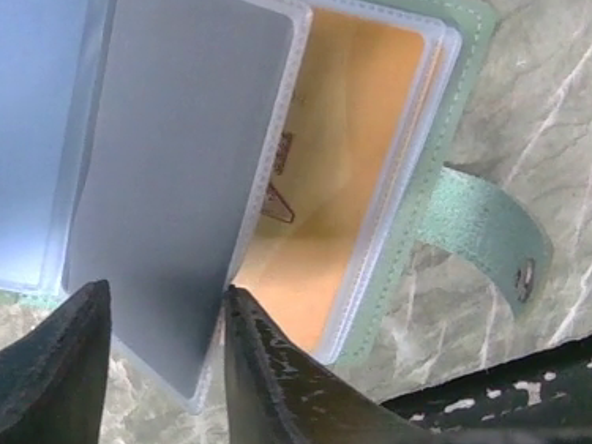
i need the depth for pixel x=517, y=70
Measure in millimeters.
181 millimeters.
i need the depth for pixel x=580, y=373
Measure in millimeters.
223 millimeters.
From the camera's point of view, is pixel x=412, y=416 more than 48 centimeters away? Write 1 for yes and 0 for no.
0
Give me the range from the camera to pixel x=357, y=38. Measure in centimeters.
15.0 centimeters.
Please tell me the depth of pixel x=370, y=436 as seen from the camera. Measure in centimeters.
7.3 centimeters.
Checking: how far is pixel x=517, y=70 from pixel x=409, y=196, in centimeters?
4.1 centimeters.
